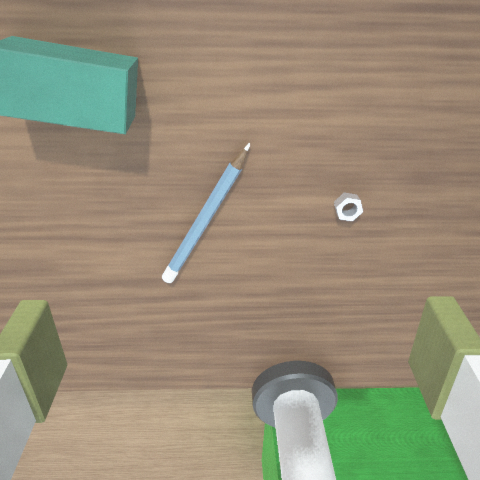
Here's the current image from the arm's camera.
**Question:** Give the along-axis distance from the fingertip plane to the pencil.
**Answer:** roughly 8.6 in

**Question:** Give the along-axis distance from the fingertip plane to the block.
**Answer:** roughly 7.3 in

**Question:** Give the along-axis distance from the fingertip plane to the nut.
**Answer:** roughly 8.9 in

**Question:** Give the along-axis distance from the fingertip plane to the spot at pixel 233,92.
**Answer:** roughly 9.0 in

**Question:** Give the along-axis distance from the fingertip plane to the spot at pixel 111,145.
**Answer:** roughly 8.9 in

